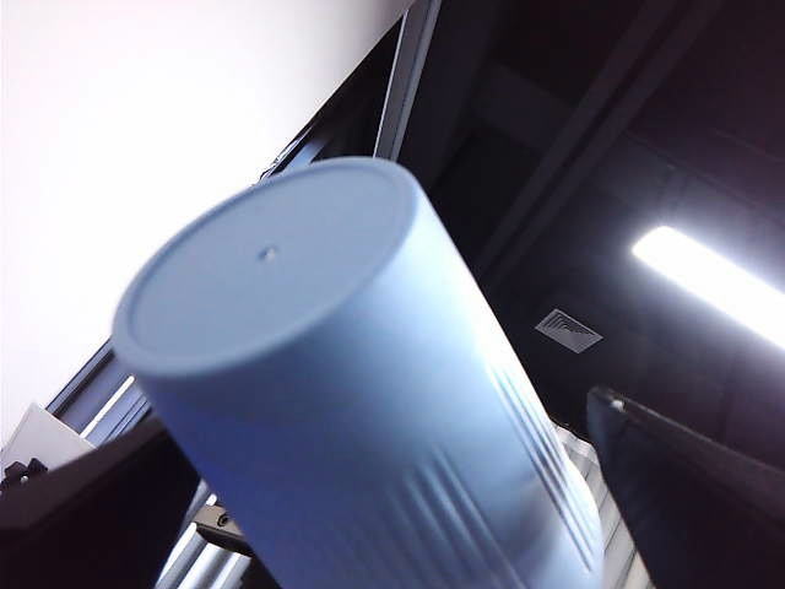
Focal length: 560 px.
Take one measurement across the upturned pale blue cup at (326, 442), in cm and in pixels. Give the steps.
Actual size ≈ 5.8 cm
Edge pixels: (223, 501), (507, 341)
Size in pixels = √((507 − 223)² + (501 − 341)²) = 326 px
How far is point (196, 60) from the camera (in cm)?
109.9
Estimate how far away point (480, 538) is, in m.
0.099
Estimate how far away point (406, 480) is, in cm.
9.2
